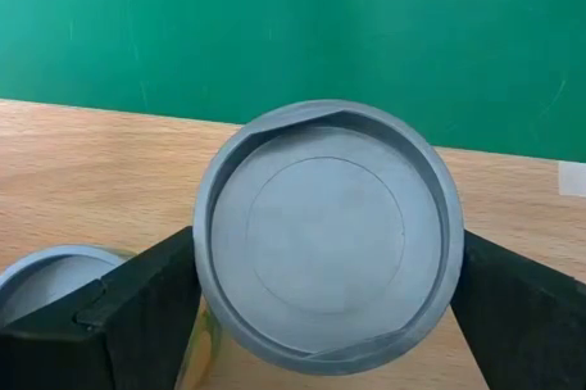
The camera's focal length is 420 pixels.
**Question:** More than 14 cm wide: is that true of the can near x=328, y=243? Format: JSON
**Answer:** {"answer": false}

**Question:** What's the distance from my viewpoint to the can near x=328, y=243, in centimetres? Format: JSON
**Answer:** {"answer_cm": 9.7}

